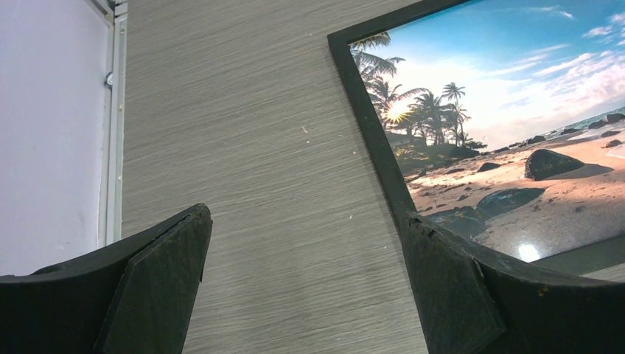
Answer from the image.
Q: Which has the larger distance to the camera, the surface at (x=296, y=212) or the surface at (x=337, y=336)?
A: The surface at (x=296, y=212)
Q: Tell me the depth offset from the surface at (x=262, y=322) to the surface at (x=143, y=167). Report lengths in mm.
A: 95 millimeters
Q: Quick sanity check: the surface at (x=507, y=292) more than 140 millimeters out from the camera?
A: No
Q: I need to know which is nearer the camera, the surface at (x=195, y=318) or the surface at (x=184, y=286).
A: The surface at (x=184, y=286)
